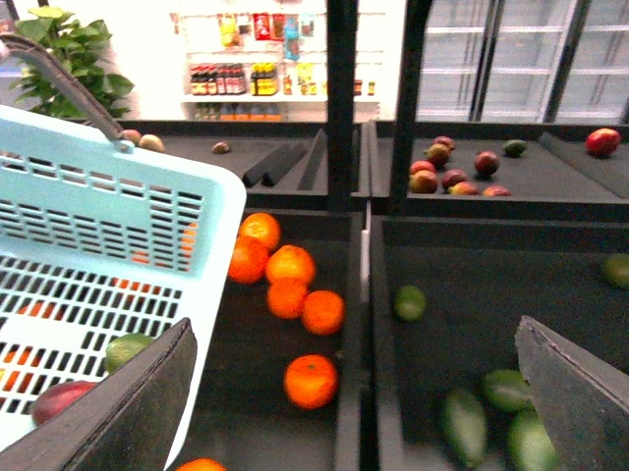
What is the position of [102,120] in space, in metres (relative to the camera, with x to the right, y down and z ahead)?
(-0.195, -0.110, 0.356)

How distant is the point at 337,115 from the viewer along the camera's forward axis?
0.76 meters

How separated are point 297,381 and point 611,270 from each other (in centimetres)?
74.5

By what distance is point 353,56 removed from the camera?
27.44 inches

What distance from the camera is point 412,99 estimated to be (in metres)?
0.78

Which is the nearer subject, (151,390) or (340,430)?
(151,390)

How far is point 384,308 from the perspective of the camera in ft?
2.09

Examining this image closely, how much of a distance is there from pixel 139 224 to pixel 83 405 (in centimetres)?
42.4

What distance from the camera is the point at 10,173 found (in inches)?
16.04

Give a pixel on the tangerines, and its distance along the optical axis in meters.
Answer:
[286, 284], 0.612 meters

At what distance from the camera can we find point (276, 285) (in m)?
0.60

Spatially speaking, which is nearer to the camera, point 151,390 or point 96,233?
point 151,390

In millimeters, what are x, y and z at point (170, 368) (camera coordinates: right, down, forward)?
(-33, 29, 89)

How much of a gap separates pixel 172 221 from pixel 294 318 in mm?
274

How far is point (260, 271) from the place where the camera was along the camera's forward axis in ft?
2.14

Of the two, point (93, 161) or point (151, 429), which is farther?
point (93, 161)

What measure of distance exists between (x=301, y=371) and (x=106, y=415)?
0.50m

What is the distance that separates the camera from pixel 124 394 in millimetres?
72
